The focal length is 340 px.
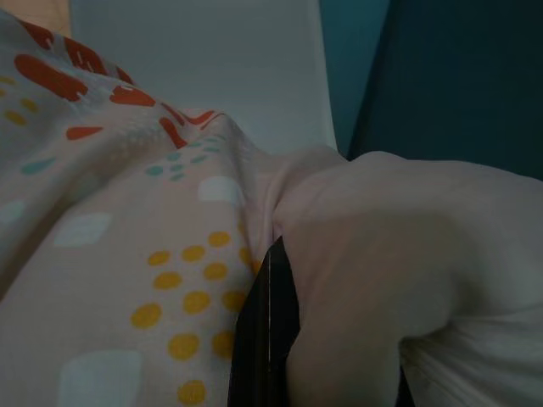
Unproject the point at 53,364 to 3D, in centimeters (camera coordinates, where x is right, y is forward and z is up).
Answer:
(-4.6, 7.2, -3.5)

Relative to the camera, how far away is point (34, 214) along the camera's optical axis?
9.4cm

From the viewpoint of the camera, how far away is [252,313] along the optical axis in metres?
0.073

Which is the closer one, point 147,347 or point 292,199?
point 147,347

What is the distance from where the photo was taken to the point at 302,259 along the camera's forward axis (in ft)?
0.264

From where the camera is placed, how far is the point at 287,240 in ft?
0.294

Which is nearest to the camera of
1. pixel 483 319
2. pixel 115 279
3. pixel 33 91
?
pixel 483 319

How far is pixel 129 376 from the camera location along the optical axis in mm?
71

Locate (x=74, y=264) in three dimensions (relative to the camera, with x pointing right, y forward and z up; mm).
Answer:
(-51, 88, -17)

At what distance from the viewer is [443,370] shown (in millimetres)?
70

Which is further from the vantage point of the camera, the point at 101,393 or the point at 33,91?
the point at 33,91

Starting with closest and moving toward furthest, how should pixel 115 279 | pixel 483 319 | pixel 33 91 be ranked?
1. pixel 483 319
2. pixel 115 279
3. pixel 33 91

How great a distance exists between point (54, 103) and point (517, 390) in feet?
0.557

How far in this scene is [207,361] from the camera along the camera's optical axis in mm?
75

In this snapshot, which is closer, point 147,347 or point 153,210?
point 147,347

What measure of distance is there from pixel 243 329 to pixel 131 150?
0.287ft

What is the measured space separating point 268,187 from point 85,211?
0.191 feet

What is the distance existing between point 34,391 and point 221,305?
0.040m

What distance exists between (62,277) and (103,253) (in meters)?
0.011

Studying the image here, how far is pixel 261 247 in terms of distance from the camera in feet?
0.323

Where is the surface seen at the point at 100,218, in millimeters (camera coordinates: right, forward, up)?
(-50, 100, -5)

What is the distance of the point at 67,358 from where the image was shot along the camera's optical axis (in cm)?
7.3
